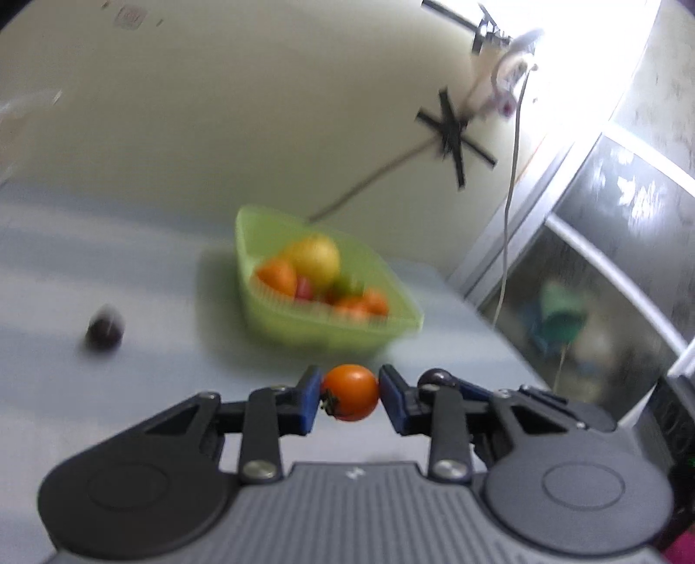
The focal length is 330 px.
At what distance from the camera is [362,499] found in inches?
1.98

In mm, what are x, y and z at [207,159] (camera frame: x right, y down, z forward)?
(-181, -172, 345)

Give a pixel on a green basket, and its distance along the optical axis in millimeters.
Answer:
(321, 329), 245 millimeters

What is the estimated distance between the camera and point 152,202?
34.1cm

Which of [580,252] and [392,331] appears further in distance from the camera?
[580,252]

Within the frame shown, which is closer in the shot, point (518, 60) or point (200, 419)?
point (200, 419)

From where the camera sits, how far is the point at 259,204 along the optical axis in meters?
0.423

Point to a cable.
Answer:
(509, 196)

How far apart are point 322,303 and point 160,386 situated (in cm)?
16.7

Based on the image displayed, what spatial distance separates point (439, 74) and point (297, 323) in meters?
0.424

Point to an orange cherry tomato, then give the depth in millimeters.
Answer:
(349, 393), 132 millimeters

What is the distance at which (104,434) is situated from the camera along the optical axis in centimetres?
12.5

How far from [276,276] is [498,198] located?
1.953 feet

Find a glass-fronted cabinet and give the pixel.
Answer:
[607, 260]

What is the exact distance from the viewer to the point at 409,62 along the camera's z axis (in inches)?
14.15

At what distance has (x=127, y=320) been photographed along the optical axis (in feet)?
0.632

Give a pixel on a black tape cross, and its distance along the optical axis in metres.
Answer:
(452,129), 0.462 metres

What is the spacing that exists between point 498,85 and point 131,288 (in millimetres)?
519

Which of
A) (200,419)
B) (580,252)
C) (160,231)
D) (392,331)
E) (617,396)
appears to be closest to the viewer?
(200,419)

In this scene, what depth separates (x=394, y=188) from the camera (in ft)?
1.663

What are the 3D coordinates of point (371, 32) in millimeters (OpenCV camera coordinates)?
(22, -341, 310)

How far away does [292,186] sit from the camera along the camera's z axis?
42.8cm
